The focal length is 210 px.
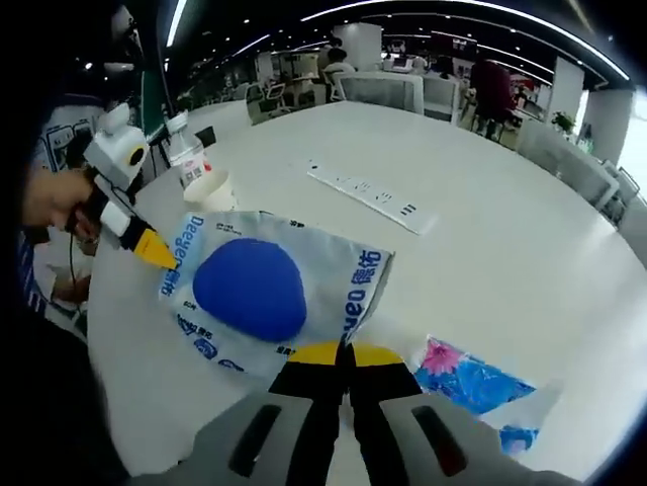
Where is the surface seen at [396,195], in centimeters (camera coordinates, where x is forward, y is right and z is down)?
(32.8, 9.0, -8.2)

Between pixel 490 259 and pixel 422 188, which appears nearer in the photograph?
pixel 490 259

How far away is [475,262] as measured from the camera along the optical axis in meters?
0.23

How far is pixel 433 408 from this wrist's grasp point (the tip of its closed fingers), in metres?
0.08

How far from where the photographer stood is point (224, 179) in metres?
0.26

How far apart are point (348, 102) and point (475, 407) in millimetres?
1139

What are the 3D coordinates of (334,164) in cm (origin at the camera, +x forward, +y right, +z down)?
(40.8, -1.2, -16.6)

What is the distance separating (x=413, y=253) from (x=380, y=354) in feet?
0.58

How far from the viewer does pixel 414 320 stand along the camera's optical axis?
19.5cm

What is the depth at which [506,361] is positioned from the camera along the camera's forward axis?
149mm

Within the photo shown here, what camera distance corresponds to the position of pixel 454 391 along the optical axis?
13.7 cm

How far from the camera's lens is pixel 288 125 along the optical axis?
2.125 ft

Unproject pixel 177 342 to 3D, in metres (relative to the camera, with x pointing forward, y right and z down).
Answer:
(0.179, -0.192, 0.112)

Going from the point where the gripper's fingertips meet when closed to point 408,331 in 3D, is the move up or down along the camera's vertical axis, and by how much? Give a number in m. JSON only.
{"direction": "down", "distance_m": 0.025}

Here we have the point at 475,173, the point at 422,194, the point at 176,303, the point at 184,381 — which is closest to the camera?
the point at 184,381

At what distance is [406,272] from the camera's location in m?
0.23

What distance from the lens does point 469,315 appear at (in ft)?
0.63

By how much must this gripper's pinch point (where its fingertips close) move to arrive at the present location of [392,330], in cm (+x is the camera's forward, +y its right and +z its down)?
(6.3, 3.9, 2.4)

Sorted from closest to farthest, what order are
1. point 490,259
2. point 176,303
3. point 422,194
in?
point 176,303
point 490,259
point 422,194

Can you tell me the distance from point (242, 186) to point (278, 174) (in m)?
0.08

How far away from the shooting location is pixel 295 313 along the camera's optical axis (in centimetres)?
16.3

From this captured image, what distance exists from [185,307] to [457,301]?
29.9cm

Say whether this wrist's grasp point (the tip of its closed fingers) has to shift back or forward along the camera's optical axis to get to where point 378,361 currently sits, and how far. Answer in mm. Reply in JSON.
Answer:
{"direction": "back", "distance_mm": 40}

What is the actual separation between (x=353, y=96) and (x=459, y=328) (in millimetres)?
1097

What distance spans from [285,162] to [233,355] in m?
0.39

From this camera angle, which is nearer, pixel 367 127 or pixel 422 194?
pixel 422 194

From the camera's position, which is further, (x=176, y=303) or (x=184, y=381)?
(x=176, y=303)
